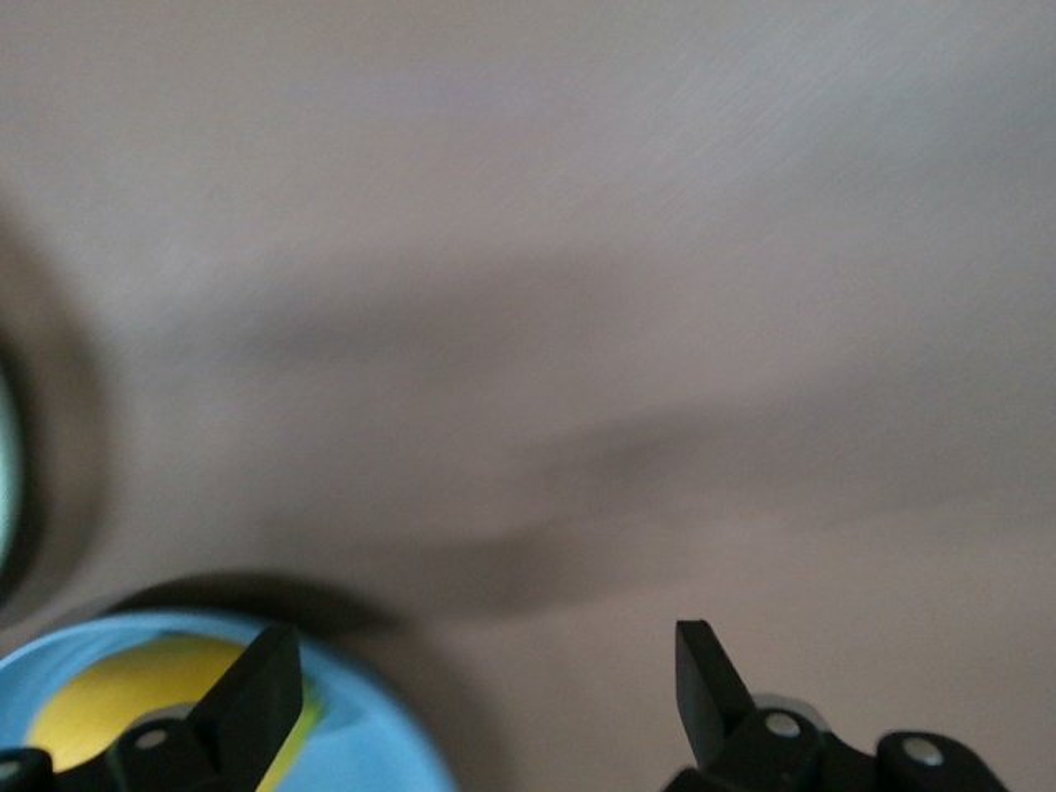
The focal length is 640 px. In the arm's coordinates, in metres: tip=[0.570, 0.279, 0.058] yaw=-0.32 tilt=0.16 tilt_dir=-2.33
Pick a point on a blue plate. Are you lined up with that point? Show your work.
Blue plate: at (357, 743)
Spot straight below the gripper: (513, 513)
Error right in the image: about -0.063 m
Error up in the image: about -0.096 m
Image right, in the arm's axes = (cos(yaw), sin(yaw)) = (cos(-0.32), sin(-0.32)) = (0.949, -0.315)
Image up, in the arm's axes = (-sin(yaw), cos(yaw)) = (0.315, 0.949)
Move = error right * image right + error up * image up = -0.063 * (0.949, -0.315) + (-0.096) * (0.315, 0.949) = (-0.090, -0.071) m
New position = tip + move = (0.570, 0.279) + (-0.090, -0.071) = (0.480, 0.208) m
Distance to move = sqrt((-0.090)^2 + (-0.071)^2) = 0.115 m
Lined up (within 0.02 m)? 0.115 >= 0.02, so no
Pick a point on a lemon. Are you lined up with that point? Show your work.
Lemon: at (116, 708)
Spot straight below the gripper: (513, 513)
Error right in the image: about -0.126 m
Error up in the image: about -0.049 m
Image right, in the arm's axes = (cos(yaw), sin(yaw)) = (cos(-0.32), sin(-0.32)) = (0.949, -0.315)
Image up, in the arm's axes = (-sin(yaw), cos(yaw)) = (0.315, 0.949)
Move = error right * image right + error up * image up = -0.126 * (0.949, -0.315) + (-0.049) * (0.315, 0.949) = (-0.135, -0.007) m
New position = tip + move = (0.570, 0.279) + (-0.135, -0.007) = (0.435, 0.272) m
Distance to move = sqrt((-0.135)^2 + (-0.007)^2) = 0.135 m
Lined up (within 0.02 m)? 0.135 >= 0.02, so no
